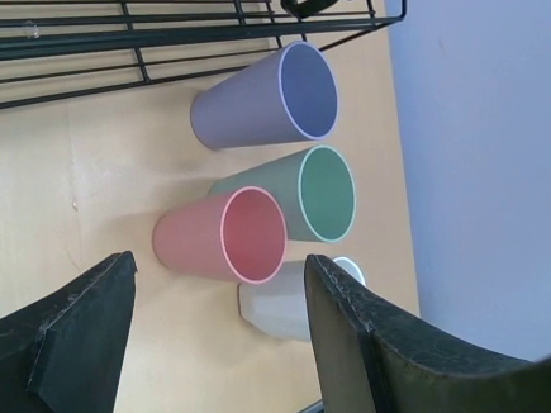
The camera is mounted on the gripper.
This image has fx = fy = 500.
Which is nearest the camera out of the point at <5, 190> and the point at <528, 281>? point at <5, 190>
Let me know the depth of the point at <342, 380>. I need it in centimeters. 9.9
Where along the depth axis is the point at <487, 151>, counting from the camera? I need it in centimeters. 78.8
